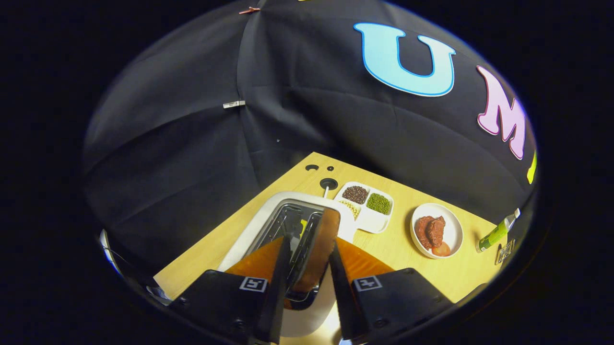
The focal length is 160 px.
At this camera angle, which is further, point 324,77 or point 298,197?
point 324,77

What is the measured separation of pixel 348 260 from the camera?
0.094 m

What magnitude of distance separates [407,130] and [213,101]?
0.716 meters

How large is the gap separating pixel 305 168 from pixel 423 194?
0.428 metres

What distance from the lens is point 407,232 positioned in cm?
32.1

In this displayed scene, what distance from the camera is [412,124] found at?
1.263 feet

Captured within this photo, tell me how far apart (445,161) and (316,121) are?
19.86 inches

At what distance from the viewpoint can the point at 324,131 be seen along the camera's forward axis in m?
0.582

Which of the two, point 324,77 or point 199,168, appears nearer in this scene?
point 324,77

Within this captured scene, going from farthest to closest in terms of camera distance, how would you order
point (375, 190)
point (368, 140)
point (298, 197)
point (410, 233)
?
point (368, 140), point (375, 190), point (410, 233), point (298, 197)

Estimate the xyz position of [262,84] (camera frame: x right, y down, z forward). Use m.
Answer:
(-0.205, -0.460, 0.526)

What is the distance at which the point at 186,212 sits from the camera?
52.6 cm

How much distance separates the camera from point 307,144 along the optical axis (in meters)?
0.672

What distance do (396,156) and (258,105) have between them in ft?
1.990

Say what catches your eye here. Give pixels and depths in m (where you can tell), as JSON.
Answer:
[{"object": "white plate", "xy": [453, 224]}, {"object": "green bottle", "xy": [496, 232]}, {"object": "white toaster", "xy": [250, 234], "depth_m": 0.155}, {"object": "white compartment tray", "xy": [371, 222], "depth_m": 0.336}]

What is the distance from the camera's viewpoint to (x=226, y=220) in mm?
341

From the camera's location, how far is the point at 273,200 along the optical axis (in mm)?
202

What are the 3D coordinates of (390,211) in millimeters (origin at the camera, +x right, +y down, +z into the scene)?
(206, 96, 366)
